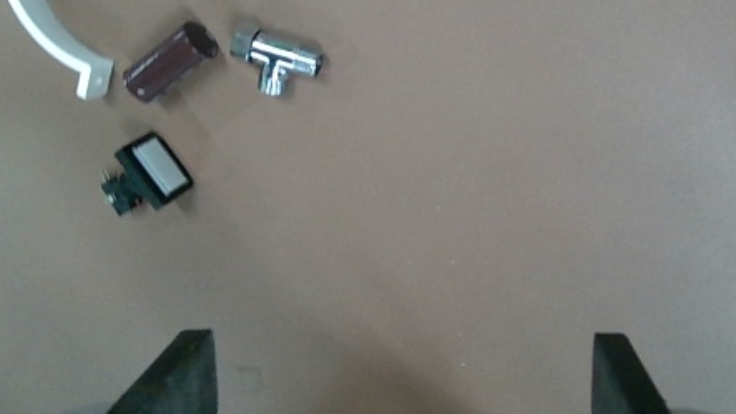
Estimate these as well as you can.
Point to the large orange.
Not in frame
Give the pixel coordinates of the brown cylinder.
(170,60)
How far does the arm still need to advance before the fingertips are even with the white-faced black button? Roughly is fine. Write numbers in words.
Twenty-nine centimetres
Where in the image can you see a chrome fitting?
(274,55)
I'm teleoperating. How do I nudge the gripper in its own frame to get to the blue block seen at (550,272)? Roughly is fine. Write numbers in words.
Can't see any blue block
